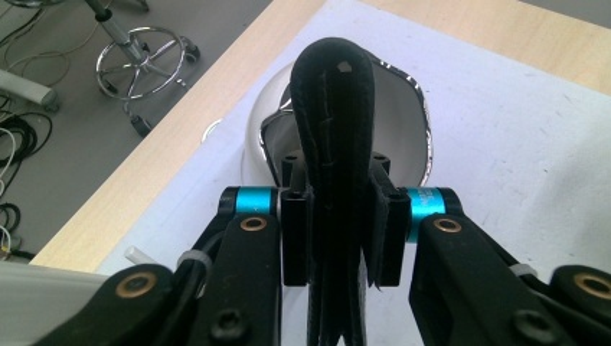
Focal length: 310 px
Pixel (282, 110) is one hundred nineteen millimetres above the table.
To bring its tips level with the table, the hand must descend one hundred sixty-seven millimetres.
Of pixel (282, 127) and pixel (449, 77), pixel (282, 127) is higher.
